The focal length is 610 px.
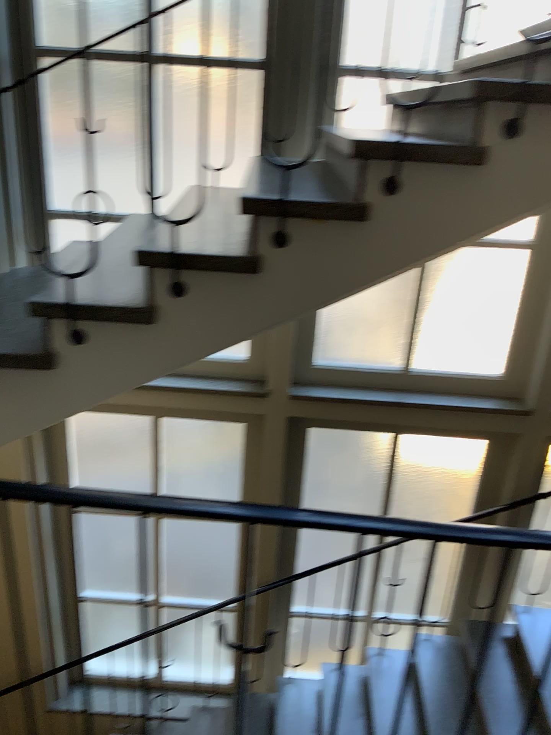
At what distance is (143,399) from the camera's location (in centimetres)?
400

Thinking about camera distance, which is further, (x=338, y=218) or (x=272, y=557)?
(x=272, y=557)

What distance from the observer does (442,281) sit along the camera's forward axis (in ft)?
12.5

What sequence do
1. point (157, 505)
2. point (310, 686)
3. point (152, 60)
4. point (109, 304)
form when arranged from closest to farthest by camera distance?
1. point (157, 505)
2. point (109, 304)
3. point (152, 60)
4. point (310, 686)

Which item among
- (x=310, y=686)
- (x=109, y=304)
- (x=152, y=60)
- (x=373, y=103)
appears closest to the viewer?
(x=109, y=304)

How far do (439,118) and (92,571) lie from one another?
4179mm

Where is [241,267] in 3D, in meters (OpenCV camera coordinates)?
(-0.09, -0.26, 1.73)

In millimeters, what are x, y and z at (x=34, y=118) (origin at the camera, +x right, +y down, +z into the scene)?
(-1286, -1295, 3273)

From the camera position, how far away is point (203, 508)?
1172mm

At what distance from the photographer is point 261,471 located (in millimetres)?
4238

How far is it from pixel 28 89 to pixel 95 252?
1674 mm

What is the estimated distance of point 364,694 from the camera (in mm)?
4020

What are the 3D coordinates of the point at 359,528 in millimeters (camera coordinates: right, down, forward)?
(160, 320, 1158)

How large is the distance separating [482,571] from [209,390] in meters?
2.42

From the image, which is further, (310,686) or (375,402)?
(310,686)

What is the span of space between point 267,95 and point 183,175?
651mm

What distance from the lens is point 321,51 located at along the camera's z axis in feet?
10.5

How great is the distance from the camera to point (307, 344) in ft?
12.7

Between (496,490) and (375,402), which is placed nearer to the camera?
(375,402)

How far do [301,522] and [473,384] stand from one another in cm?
308

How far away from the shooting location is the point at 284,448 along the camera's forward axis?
4078mm

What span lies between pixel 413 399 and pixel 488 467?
953 millimetres

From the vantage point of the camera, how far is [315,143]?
3.35 meters
